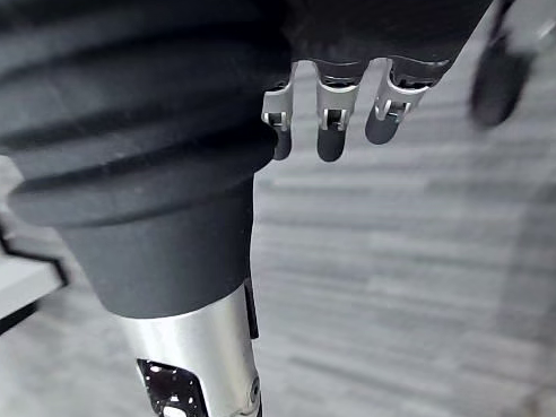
From the viewpoint of this photo, the spot at (224, 266) is 6.7 centimetres away.
Going straight from the spot at (246, 167) to the spot at (162, 77) covers 2.0 centimetres.
The spot at (224, 266) and the spot at (249, 107) sit about 3.0 centimetres from each other.
The range from the camera to the spot at (246, 167) is 6.2 centimetres.
